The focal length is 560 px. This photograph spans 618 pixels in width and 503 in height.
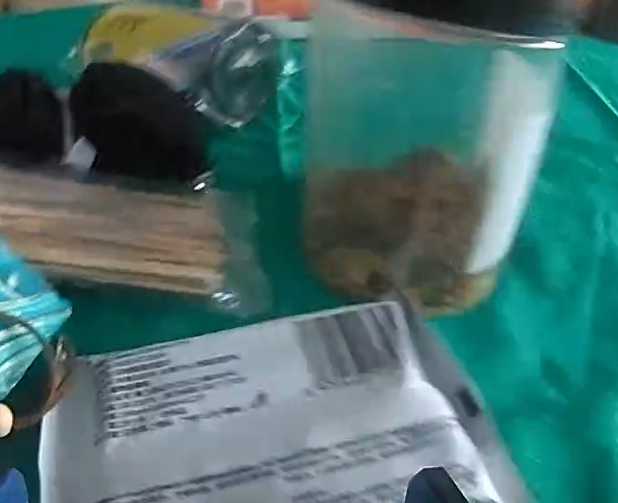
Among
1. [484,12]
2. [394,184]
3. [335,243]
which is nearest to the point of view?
[484,12]

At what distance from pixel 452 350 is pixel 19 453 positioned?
5.76 inches

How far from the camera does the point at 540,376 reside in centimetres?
18.6

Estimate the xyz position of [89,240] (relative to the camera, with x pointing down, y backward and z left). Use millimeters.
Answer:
(-5, -181, 74)

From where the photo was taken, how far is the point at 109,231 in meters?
0.187

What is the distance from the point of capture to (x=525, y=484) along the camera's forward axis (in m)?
0.153

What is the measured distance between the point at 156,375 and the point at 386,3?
0.418ft

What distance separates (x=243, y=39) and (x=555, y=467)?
238 millimetres

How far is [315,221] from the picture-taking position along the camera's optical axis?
0.212 metres

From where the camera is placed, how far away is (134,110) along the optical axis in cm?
20.6

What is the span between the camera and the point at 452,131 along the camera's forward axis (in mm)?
165

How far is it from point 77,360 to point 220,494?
0.065 metres

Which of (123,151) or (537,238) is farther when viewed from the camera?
(537,238)

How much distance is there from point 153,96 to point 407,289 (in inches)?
4.83

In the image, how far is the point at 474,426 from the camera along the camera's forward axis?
0.513ft

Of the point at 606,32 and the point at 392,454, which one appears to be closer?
the point at 392,454

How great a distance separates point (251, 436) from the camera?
0.149 meters

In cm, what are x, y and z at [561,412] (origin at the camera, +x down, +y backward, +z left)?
(5.1, -17.4, -8.8)

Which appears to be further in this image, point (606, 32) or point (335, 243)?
point (606, 32)

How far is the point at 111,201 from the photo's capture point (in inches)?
7.75

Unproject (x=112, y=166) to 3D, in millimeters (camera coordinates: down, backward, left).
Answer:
(-35, -213, 76)

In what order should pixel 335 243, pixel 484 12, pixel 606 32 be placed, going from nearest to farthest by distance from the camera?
pixel 484 12, pixel 335 243, pixel 606 32

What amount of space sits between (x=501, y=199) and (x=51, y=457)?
0.161m
